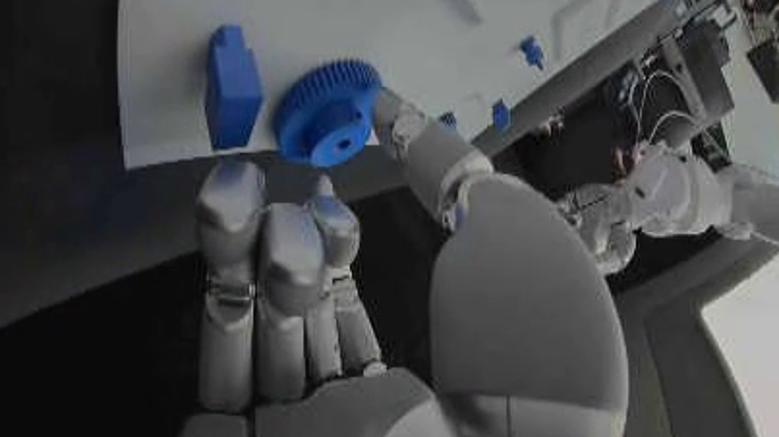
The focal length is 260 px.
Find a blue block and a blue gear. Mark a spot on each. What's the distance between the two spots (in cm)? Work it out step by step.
Blue block: at (232, 84), depth ≈ 5.8 cm
Blue gear: at (331, 111), depth ≈ 11.4 cm
Offset in the image plane ≈ 1.9 cm
Depth offset = 11.4 - 5.8 = 5.6 cm
Total distance = sqrt(offset in the image plane^2 + depth offset^2) = sqrt(1.9^2 + 5.6^2) = 5.9 cm
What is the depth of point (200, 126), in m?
0.092
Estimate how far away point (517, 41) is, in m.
0.165
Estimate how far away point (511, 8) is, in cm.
12.3
